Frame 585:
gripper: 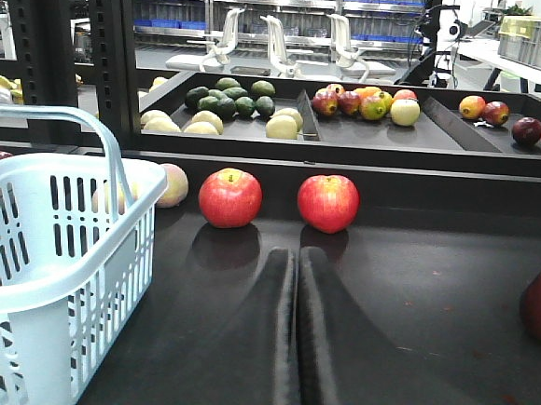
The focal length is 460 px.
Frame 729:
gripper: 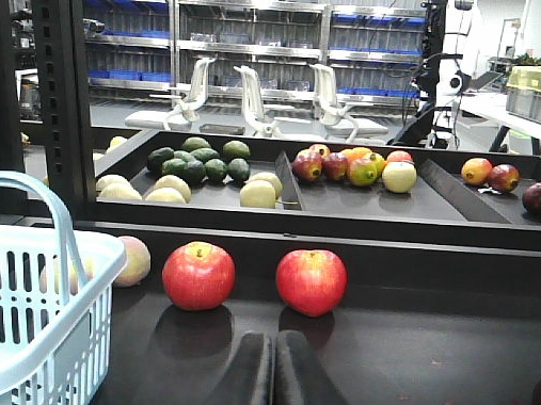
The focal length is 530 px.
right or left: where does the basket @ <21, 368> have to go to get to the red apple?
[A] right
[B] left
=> A
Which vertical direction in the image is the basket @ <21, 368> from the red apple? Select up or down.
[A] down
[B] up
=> A
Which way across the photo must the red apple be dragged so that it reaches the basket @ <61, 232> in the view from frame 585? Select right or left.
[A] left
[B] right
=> A
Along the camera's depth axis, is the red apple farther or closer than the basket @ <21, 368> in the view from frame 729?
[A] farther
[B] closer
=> A
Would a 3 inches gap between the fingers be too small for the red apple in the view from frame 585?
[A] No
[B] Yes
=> B
